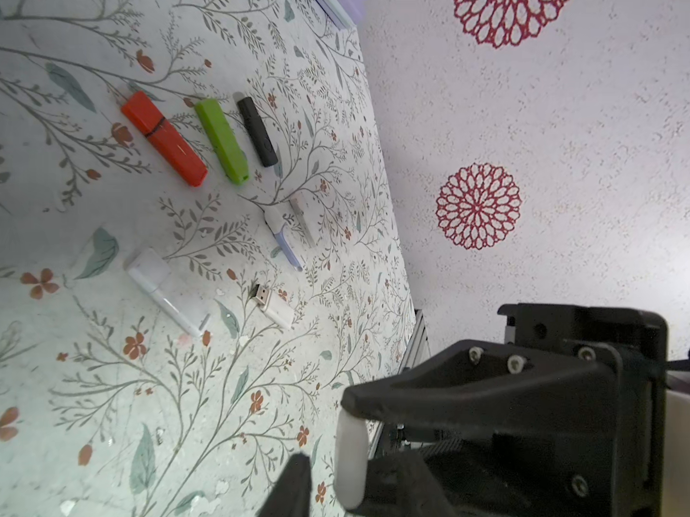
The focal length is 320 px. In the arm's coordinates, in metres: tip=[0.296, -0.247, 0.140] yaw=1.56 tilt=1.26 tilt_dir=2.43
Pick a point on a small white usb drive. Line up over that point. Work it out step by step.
Small white usb drive: pixel (350, 464)
Going straight down, the gripper lands at: (342, 466)
Error right in the image: about 0.002 m
Error up in the image: about 0.001 m
Image right, in the arm's axes = (cos(yaw), sin(yaw)) = (cos(1.56), sin(1.56)) = (0.011, 1.000)
Image up, in the arm's axes = (-sin(yaw), cos(yaw)) = (-1.000, 0.011)
Move = error right * image right + error up * image up = 0.002 * (0.011, 1.000) + 0.001 * (-1.000, 0.011) = (-0.001, 0.002) m
Goal = tip + move = (0.296, -0.247) + (-0.001, 0.002) = (0.295, -0.245) m
Length of the move = sqrt((-0.001)^2 + 0.002^2) = 0.002 m
Already lined up (within 0.02 m)? 0.002 < 0.02, so yes
